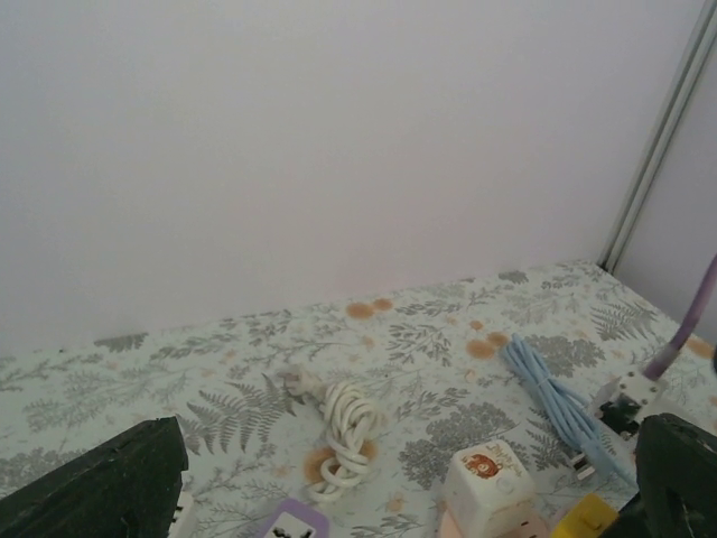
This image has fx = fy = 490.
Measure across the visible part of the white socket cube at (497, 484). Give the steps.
Actual size ≈ 7.6 cm
Edge pixels: (448, 509), (525, 471)
Size in pixels = √((525 − 448)² + (509 − 471)²) = 86 px
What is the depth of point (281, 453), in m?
0.491
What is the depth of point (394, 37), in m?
0.547
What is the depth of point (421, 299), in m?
0.758
